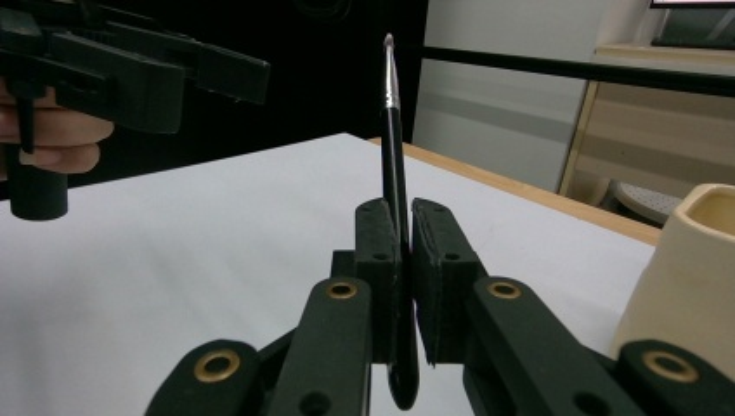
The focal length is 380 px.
Seen from the camera, which is farther off, the spot at pixel (494, 66) or the spot at pixel (633, 234)?
Options: the spot at pixel (633, 234) | the spot at pixel (494, 66)
the spot at pixel (494, 66)
depth from camera for the spot at pixel (475, 394)
Options: 12.6 centimeters | 22.4 centimeters | 7.1 centimeters
7.1 centimeters
does the spot at pixel (307, 210) sit closer to the lens than the spot at pixel (175, 101) does
Options: No | Yes
No
what's the real distance the spot at pixel (725, 125) to the spot at pixel (175, 101)
Options: 143.6 centimeters | 633.6 centimeters | 301.6 centimeters | 1331.0 centimeters
143.6 centimeters
Which is further off, the spot at pixel (725, 125) or the spot at pixel (337, 193)?
Options: the spot at pixel (337, 193) | the spot at pixel (725, 125)
the spot at pixel (725, 125)
